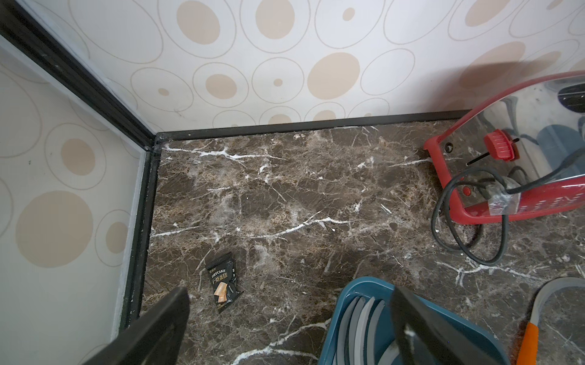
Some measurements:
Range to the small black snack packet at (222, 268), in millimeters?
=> approx. 359 mm
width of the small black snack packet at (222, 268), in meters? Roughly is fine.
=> approx. 0.04 m
